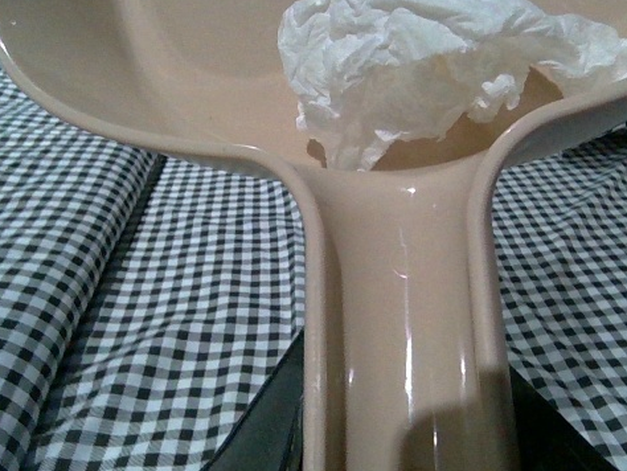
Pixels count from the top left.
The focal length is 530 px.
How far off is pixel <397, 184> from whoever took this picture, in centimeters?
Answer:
Somewhere near 9.8 cm.
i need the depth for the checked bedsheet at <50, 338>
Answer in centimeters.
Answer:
I'd estimate 43.9 cm.
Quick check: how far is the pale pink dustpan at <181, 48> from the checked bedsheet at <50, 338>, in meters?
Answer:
Looks like 0.333 m.
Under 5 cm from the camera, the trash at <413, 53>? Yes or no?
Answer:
No.
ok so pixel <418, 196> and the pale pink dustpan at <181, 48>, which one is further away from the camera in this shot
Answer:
I'd go with the pale pink dustpan at <181, 48>.
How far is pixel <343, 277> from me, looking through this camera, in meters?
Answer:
Roughly 0.087 m from the viewpoint.
